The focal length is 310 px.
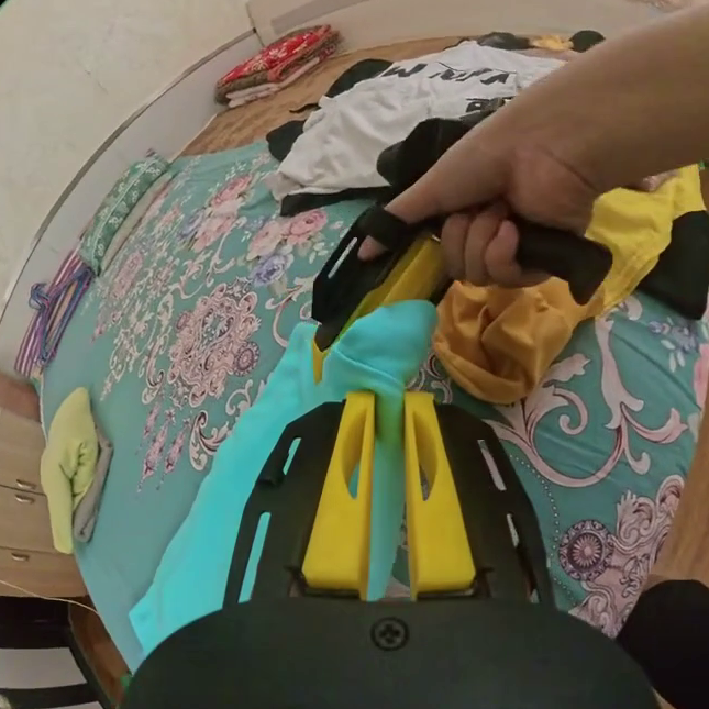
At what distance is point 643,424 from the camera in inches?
7.56

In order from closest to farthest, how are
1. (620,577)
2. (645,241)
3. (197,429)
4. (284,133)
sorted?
(620,577) → (645,241) → (197,429) → (284,133)

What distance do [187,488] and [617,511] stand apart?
20.70 inches

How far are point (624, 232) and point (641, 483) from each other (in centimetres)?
25.5

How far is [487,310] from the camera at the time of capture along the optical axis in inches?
11.30

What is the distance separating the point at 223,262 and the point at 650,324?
2.219 ft

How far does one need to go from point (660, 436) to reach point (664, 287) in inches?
6.18

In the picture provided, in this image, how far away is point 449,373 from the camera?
291mm

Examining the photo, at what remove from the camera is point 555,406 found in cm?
23.6

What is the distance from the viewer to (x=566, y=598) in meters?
0.161

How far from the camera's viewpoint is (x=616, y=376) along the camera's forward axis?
0.220 meters

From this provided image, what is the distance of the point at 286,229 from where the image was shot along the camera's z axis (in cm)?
53.5

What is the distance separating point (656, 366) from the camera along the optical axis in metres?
0.204

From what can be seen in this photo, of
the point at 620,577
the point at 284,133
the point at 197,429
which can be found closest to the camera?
the point at 620,577

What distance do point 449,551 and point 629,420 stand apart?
0.262 meters

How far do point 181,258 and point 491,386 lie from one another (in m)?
0.741

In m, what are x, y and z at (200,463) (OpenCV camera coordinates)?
(-0.226, 0.148, 0.402)

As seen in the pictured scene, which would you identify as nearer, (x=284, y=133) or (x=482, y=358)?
(x=482, y=358)

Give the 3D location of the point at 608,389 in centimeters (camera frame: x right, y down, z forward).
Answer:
(22.9, 2.5, 21.9)

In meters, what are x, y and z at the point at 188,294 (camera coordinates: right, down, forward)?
(-0.345, -0.131, 0.600)

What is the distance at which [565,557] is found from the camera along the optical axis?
0.178m

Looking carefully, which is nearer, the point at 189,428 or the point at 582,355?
the point at 582,355

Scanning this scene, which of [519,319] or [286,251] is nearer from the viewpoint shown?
[519,319]
